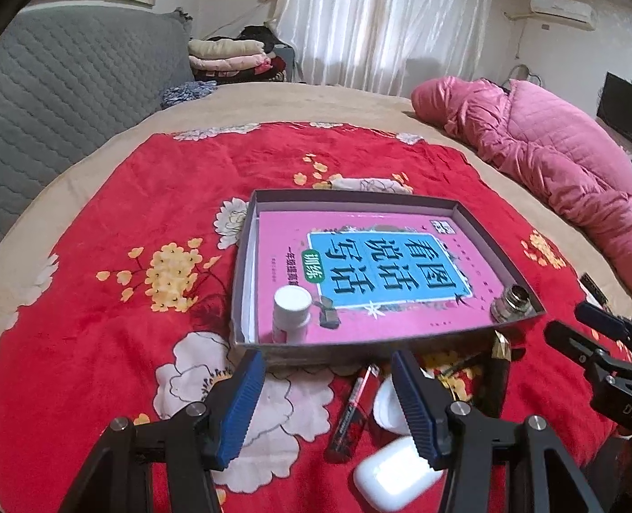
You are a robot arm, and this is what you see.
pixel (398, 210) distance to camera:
380 millimetres.
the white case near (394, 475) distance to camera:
125 millimetres.
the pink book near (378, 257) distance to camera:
299 millimetres.
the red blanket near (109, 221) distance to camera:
302 millimetres.
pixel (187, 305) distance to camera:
242 millimetres.
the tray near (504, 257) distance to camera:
286 millimetres.
